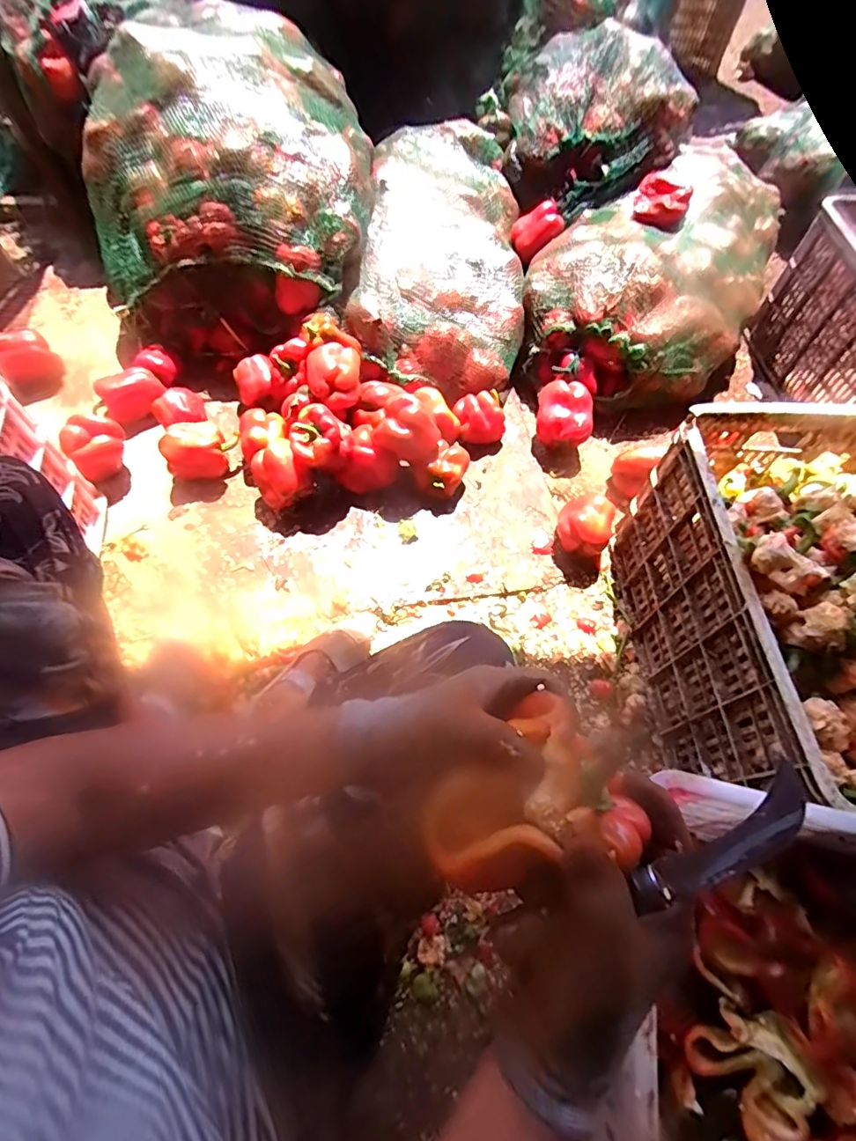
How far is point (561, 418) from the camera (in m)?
0.956
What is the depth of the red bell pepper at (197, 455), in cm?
91.5
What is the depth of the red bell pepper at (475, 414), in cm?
100.4
